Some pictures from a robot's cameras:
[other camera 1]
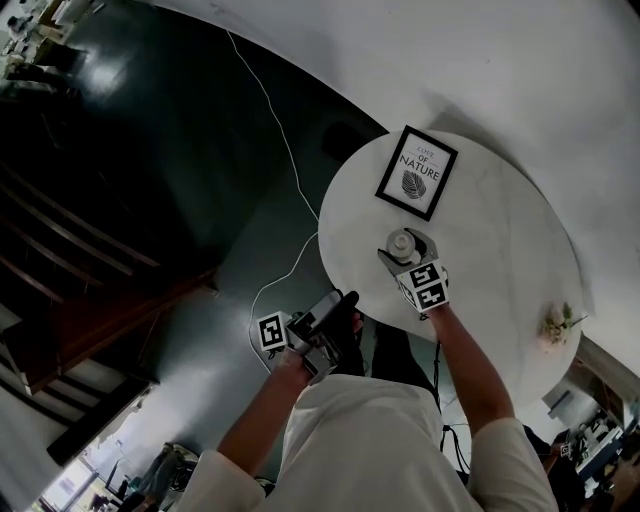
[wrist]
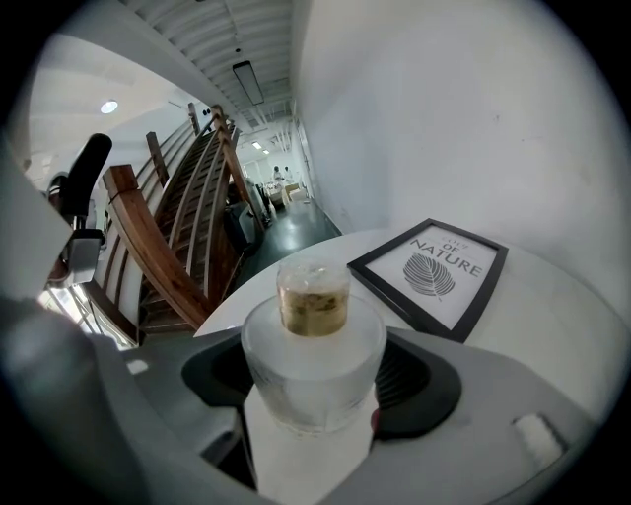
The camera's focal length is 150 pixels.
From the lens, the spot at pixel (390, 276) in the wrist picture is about 15.9 centimeters away.
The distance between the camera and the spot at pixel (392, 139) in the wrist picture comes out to 44.9 centimeters.
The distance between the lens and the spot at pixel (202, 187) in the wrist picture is 124.1 centimeters.
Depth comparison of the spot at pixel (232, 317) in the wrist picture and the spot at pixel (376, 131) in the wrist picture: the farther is the spot at pixel (376, 131) in the wrist picture.
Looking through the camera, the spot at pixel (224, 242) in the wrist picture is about 157.3 centimeters away.
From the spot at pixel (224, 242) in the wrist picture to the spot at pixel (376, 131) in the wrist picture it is 173.6 centimeters.
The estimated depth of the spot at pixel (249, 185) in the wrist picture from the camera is 248.9 centimeters.
